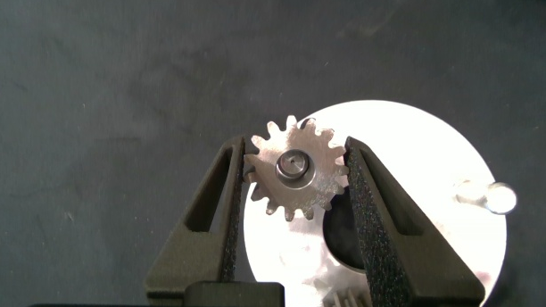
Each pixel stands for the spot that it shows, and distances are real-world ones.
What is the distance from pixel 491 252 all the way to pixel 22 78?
0.965ft

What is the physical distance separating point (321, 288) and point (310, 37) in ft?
0.467

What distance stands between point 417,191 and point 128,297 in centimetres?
17.8

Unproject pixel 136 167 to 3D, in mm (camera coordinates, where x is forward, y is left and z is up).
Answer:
(174, 83, -8)

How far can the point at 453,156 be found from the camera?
0.510 feet

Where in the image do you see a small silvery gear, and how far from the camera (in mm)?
(295, 170), 114 mm

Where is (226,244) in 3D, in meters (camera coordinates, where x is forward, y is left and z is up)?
(0.073, 0.012, -0.023)

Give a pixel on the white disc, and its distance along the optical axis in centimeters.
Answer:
(430, 147), 15.6 centimeters

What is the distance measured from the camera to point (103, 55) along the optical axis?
179 mm

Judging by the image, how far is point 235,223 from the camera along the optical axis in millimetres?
92

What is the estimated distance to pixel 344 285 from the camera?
0.508 ft

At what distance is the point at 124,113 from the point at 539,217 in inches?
9.56

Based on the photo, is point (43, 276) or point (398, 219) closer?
point (398, 219)

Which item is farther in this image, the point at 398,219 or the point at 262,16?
the point at 262,16

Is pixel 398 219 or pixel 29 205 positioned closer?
pixel 398 219

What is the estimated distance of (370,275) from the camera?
0.092m

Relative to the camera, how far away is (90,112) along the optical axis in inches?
7.00

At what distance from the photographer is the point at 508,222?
157 millimetres

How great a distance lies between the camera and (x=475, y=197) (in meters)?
0.139

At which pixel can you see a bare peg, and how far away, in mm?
(500, 199), 129 mm
